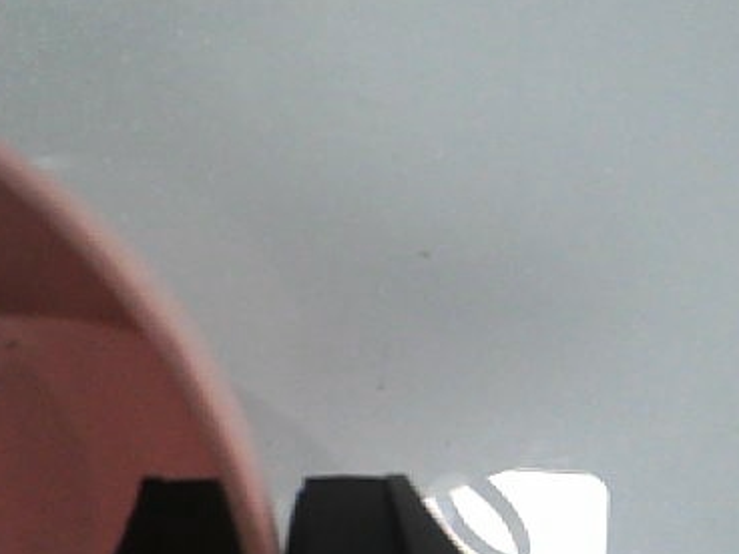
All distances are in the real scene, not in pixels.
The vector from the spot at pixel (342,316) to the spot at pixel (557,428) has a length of 4.7 cm.
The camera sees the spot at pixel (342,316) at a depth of 19.0 cm.
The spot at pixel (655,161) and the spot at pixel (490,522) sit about 7.6 cm from each other.
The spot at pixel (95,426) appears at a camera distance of 16.0 cm.
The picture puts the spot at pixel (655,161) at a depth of 19.6 cm.
